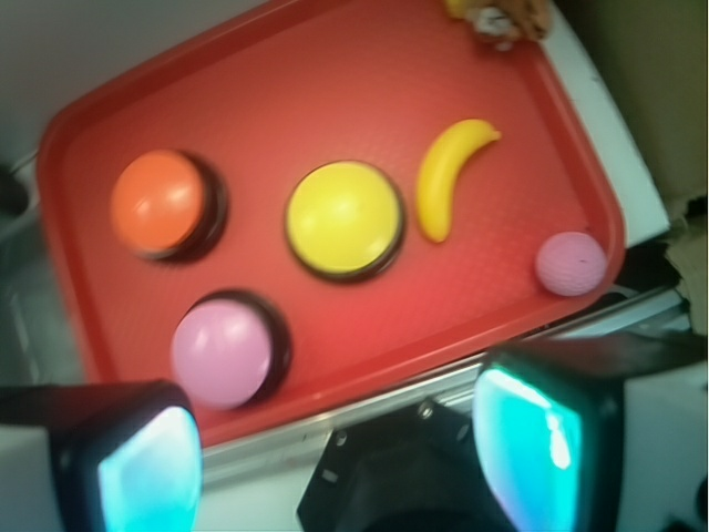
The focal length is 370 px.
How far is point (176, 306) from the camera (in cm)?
28.2
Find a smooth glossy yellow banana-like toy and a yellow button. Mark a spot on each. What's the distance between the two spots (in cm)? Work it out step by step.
Smooth glossy yellow banana-like toy: at (454, 146), depth: about 24.5 cm
Yellow button: at (346, 216), depth: about 23.6 cm
Difference in the image plane: about 8.9 cm
Depth difference = 24.5 - 23.6 = 0.9 cm
Total distance = sqrt(difference in the image plane^2 + depth difference^2) = sqrt(8.9^2 + 0.9^2) = 8.9 cm
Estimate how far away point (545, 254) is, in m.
0.231
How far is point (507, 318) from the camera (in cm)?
24.6
